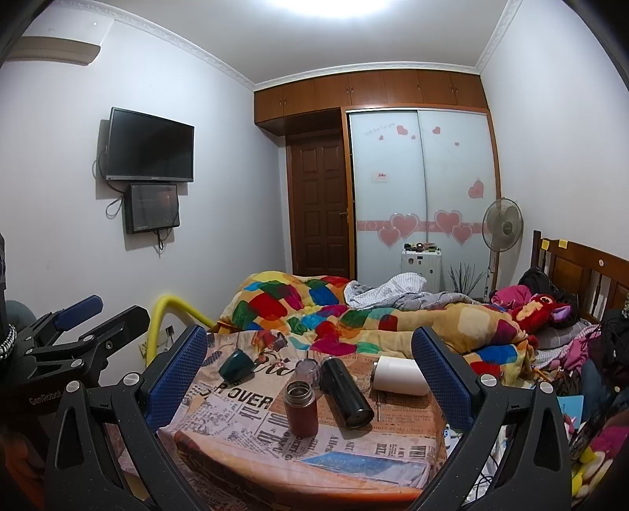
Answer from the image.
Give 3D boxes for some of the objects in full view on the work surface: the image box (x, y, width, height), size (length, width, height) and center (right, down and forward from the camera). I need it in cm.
1. red thermos bottle: [284, 380, 34, 57]; [5.5, 4.2, 12.6]; [-1.9, 29.8, 38.9] cm
2. black thermos bottle: [320, 358, 54, 70]; [17.5, 5.9, 6.5]; [6.3, 30.6, 46.6] cm

